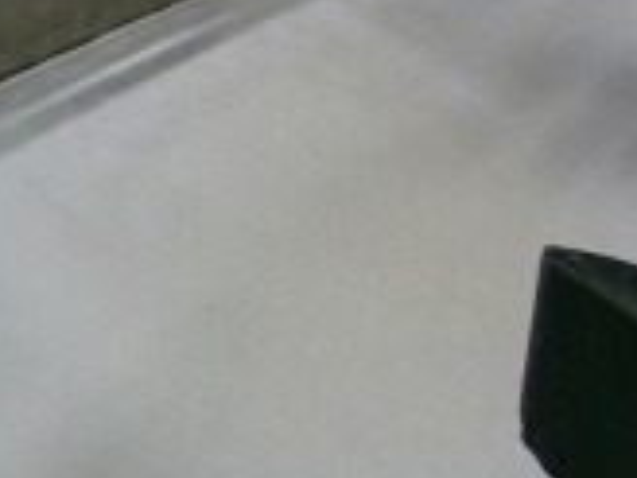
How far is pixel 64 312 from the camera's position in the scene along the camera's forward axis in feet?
0.636

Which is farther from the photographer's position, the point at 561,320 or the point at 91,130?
the point at 91,130

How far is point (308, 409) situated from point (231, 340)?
2.5 centimetres

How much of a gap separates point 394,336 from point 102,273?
0.257 ft

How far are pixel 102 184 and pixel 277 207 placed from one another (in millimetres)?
52

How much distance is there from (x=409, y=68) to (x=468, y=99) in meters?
0.024

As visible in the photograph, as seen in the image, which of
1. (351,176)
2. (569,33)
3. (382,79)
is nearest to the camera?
(351,176)

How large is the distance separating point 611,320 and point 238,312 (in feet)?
0.443

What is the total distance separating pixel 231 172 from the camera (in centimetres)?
25.2

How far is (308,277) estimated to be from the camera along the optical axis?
0.233m

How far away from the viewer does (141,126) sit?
251 mm

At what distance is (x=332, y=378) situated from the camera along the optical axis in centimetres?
21.2

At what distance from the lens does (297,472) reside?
0.622 ft

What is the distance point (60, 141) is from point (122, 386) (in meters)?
0.083

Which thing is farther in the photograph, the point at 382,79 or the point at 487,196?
the point at 382,79

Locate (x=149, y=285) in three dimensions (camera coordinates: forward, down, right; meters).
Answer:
(0.210, 0.012, -0.043)

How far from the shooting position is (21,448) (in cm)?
16.7

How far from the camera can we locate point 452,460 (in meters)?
0.209

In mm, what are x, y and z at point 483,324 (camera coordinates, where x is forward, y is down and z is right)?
(246, 24, 44)

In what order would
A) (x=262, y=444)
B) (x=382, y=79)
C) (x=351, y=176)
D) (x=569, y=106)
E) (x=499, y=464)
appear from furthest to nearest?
(x=569, y=106)
(x=382, y=79)
(x=351, y=176)
(x=499, y=464)
(x=262, y=444)

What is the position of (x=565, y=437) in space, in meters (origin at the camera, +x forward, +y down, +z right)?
(0.097, 0.021, 0.026)

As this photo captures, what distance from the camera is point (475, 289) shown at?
255 mm

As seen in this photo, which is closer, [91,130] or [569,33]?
[91,130]
